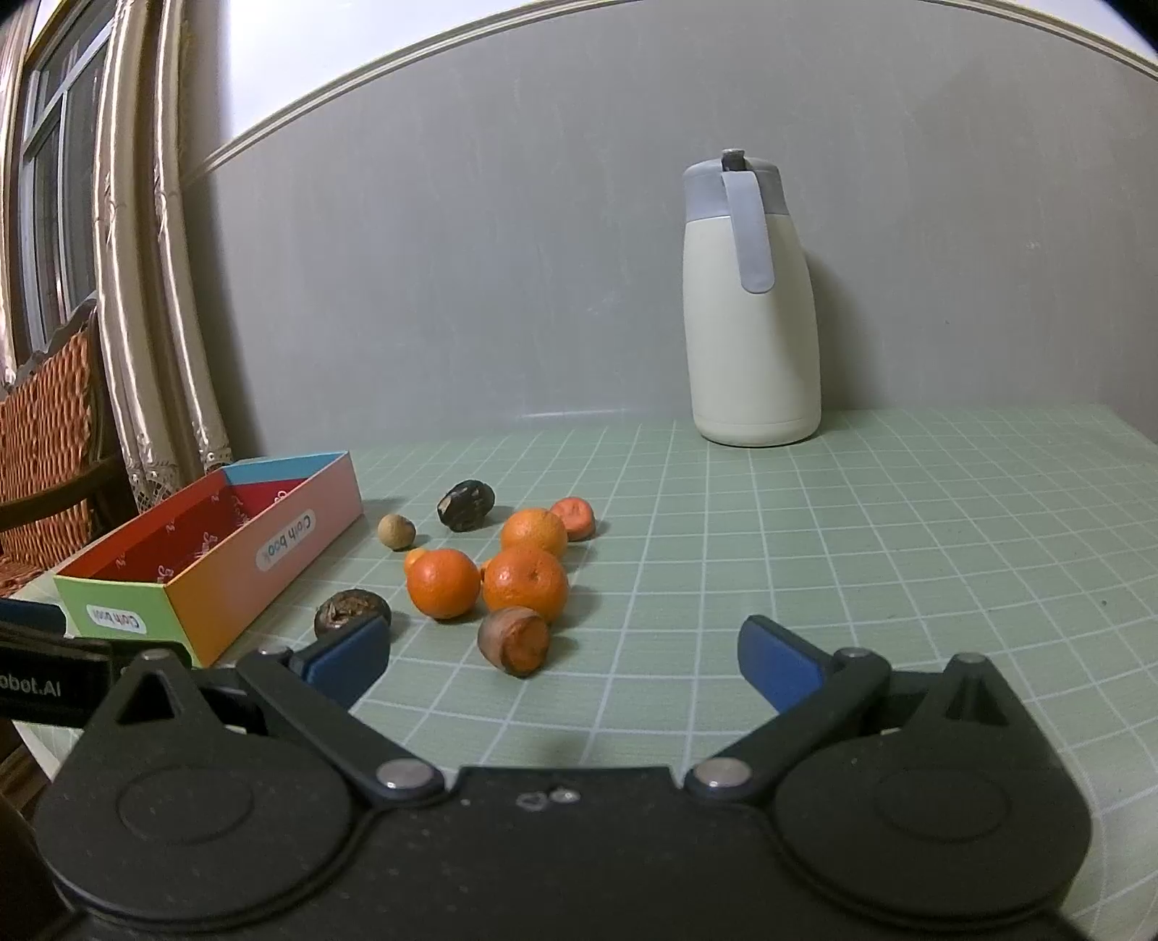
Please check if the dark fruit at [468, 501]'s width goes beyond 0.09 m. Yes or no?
No.
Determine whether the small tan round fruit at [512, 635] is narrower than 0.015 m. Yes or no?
No.
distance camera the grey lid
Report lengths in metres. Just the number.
0.418
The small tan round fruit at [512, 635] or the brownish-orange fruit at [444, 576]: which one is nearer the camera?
small tan round fruit
